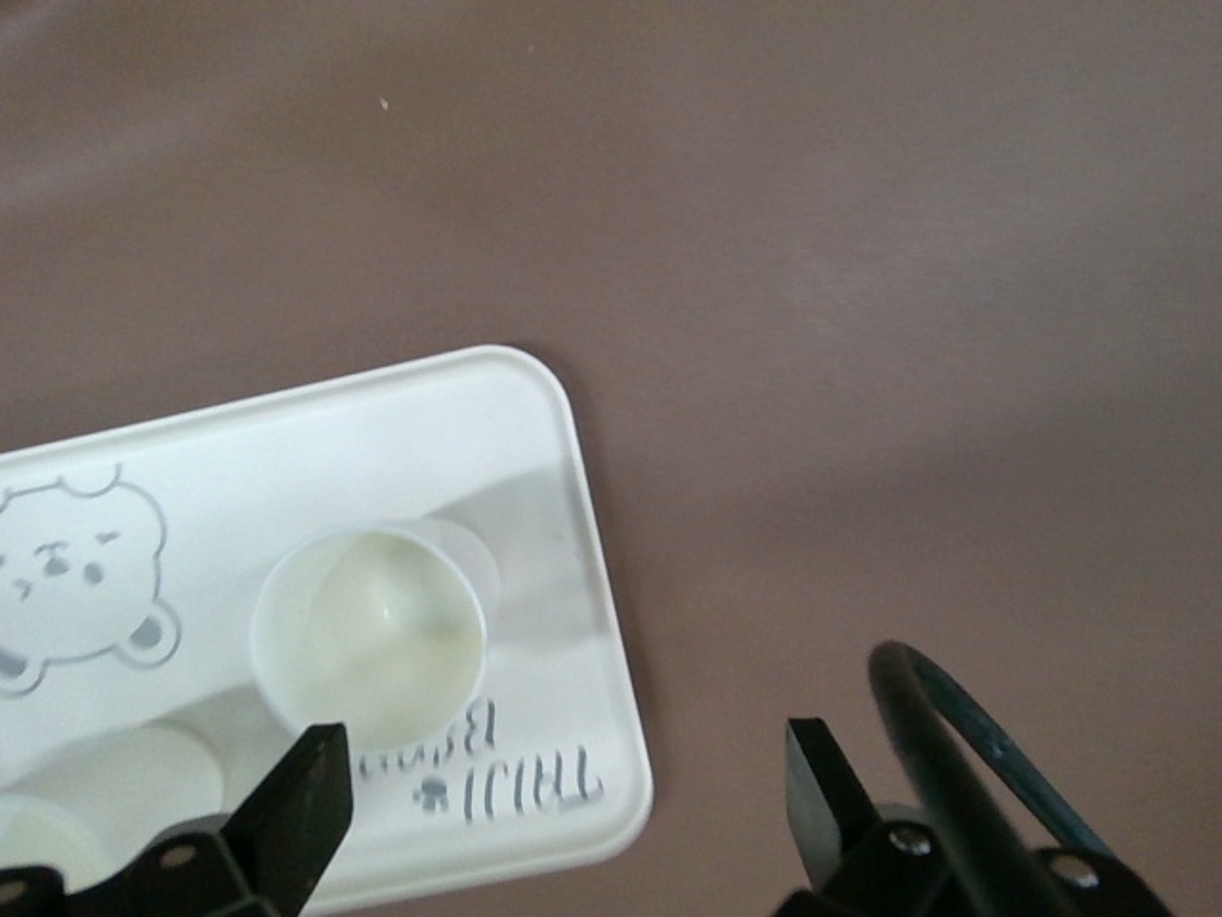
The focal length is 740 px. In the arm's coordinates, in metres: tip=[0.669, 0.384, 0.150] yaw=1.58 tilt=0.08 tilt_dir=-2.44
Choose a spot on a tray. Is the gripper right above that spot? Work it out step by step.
Tray: pixel (537, 784)
Where the gripper would land: (604, 583)
Offset right in the picture ≈ -0.031 m
Offset up in the picture ≈ -0.089 m
Picture right, in the arm's axes = (cos(yaw), sin(yaw)) = (cos(1.58), sin(1.58)) = (-0.009, 1.000)
Picture up, in the arm's axes = (-sin(yaw), cos(yaw)) = (-1.000, -0.009)
Move = offset right × picture right + offset up × picture up = -0.031 × (-0.009, 1.000) + (-0.089) × (-1.000, -0.009) = (0.089, -0.030) m
Target = tip + move = (0.669, 0.384) + (0.089, -0.030) = (0.758, 0.354) m
Length of the move = √(0.089² + (-0.030)²) = 0.094 m
Lined up (within 0.02 m)? 0.094 ≥ 0.02, so no
